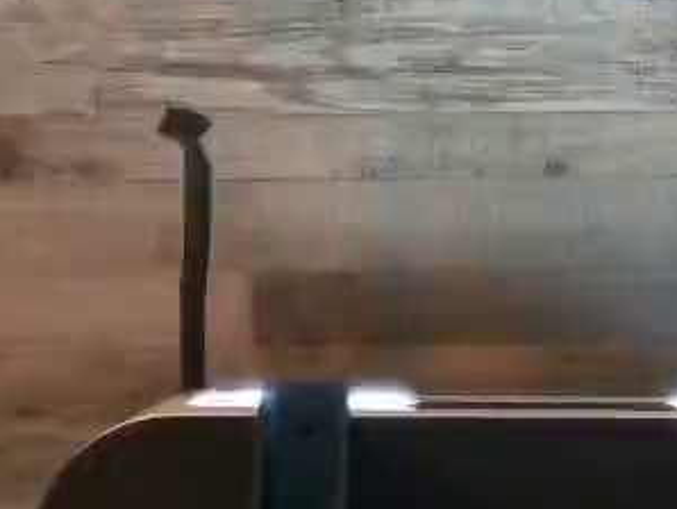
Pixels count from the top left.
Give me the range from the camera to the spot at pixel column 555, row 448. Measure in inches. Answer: Around 25.9 inches
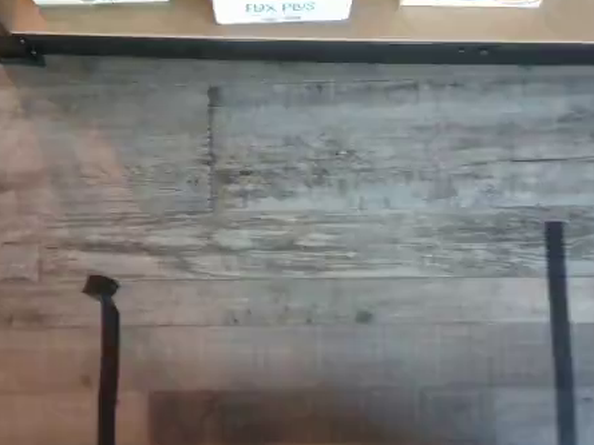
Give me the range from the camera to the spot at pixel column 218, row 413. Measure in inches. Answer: Around 32.0 inches
